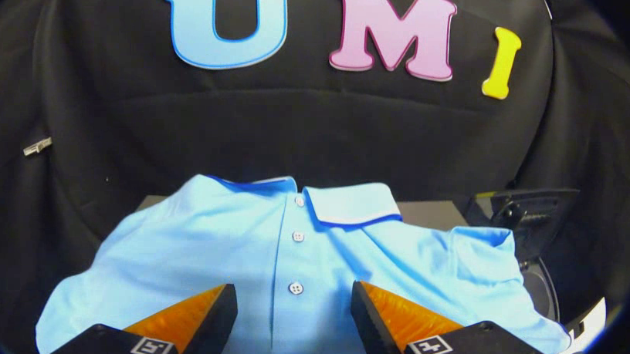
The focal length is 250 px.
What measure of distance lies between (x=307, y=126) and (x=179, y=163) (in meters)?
0.42

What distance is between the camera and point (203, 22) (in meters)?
0.46

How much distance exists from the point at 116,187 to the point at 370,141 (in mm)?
924

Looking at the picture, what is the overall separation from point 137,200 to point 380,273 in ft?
3.06

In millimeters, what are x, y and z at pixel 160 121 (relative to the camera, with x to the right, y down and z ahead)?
(-447, -187, 605)

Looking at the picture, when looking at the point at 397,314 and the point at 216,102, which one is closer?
the point at 397,314

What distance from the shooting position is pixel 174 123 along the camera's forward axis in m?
0.62

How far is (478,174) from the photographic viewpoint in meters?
0.85

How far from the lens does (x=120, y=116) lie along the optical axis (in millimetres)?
566

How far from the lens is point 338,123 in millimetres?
680

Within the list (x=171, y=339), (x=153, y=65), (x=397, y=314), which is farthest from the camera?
(x=153, y=65)

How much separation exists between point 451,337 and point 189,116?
72.8cm

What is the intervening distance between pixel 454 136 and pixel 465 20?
460 millimetres

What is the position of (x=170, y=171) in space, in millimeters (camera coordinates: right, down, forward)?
(-466, -20, 707)

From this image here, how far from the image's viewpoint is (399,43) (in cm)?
54.7

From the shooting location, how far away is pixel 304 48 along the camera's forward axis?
545mm

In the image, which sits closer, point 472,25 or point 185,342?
point 185,342

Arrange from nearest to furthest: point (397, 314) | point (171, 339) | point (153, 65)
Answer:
point (171, 339) < point (397, 314) < point (153, 65)

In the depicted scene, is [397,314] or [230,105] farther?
[230,105]

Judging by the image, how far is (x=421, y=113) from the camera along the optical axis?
0.68 metres

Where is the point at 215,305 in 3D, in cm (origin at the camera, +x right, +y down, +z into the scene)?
(-5.0, 7.6, 10.4)

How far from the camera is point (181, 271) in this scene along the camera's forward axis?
146mm

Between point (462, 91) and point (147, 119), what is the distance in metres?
0.97
